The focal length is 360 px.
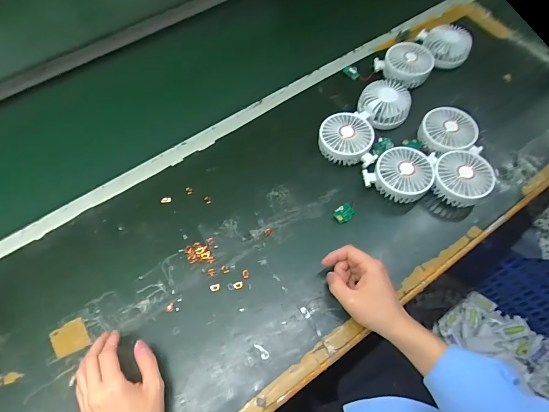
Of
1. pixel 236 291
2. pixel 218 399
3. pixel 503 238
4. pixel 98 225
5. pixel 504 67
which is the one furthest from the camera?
pixel 503 238

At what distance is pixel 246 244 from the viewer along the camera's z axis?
0.539 m

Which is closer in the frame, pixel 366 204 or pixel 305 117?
pixel 366 204

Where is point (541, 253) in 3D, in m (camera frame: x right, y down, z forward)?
(0.639, 0.115, 0.861)

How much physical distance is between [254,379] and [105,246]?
0.297 metres

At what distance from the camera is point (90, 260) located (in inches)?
20.92

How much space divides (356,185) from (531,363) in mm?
874

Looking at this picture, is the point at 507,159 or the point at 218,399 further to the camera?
the point at 507,159

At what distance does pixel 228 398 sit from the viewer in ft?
1.470

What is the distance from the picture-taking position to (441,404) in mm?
427

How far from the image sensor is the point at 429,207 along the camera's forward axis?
1.852 ft

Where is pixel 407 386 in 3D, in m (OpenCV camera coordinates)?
(0.202, 0.274, 0.540)

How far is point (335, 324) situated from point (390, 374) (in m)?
0.161

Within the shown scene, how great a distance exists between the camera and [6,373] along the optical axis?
1.499 ft

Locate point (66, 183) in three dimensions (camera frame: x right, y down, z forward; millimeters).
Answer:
(-372, -40, 632)

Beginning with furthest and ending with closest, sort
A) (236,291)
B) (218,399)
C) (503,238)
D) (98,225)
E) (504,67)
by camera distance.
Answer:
1. (503,238)
2. (504,67)
3. (98,225)
4. (236,291)
5. (218,399)

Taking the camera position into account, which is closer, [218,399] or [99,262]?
[218,399]

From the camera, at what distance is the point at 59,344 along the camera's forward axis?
47.4cm

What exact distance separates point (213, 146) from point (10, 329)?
1.304 ft

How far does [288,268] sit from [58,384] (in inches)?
13.25

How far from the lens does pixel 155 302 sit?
0.502 m

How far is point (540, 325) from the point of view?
1.089 m

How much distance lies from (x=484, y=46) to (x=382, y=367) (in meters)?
0.573
